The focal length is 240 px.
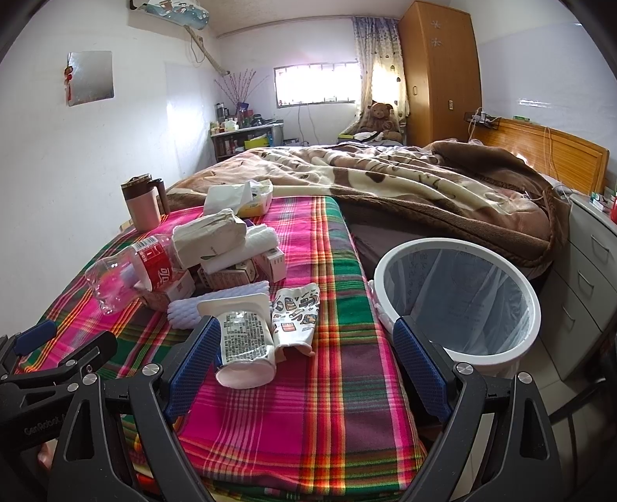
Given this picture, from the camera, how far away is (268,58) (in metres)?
2.102

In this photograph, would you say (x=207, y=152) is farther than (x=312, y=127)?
No

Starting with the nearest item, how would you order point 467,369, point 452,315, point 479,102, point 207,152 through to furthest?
point 467,369 < point 452,315 < point 479,102 < point 207,152

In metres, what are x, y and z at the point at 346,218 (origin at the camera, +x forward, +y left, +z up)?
(0.601, -0.096, 0.081)

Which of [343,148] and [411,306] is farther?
[343,148]

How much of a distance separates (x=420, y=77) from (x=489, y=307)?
7.268 feet

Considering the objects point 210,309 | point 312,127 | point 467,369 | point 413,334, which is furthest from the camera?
point 312,127

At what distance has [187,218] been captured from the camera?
526 millimetres

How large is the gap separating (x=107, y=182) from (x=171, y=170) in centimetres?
67.7

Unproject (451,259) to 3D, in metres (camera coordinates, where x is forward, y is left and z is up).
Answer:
(0.349, -0.236, -0.013)

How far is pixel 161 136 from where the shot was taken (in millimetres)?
1492

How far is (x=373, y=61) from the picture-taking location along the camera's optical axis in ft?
6.362

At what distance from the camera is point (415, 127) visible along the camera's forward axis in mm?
2071

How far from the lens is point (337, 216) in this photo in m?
0.465

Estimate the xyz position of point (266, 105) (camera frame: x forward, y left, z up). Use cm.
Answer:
(240.5, 47.8, 167.9)

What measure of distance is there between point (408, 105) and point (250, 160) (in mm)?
1908

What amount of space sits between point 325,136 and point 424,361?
2815mm

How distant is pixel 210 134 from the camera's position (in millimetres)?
2220

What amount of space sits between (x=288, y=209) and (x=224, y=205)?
0.448ft

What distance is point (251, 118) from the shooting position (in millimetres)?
2359

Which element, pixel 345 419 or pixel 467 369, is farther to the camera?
pixel 345 419

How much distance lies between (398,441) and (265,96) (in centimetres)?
298.8

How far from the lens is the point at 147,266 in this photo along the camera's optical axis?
0.729 ft
